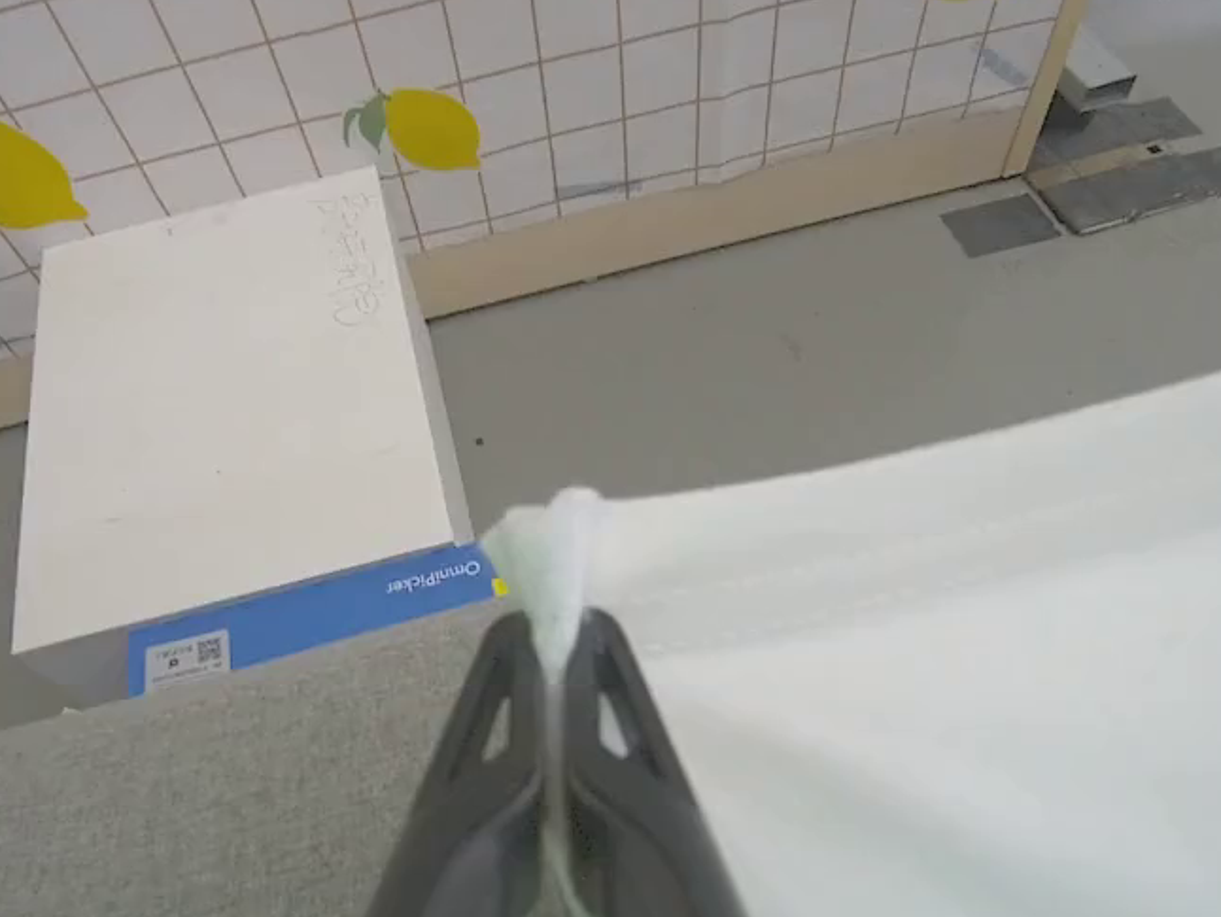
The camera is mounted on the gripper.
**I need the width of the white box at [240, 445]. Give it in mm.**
222 mm

